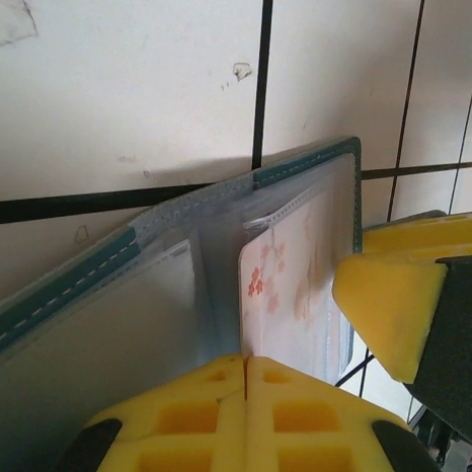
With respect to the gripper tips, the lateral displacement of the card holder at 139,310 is 2.3 centimetres left.
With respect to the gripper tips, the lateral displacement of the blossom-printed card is 1.3 centimetres right.
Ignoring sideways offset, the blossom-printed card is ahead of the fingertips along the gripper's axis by 3.3 centimetres.
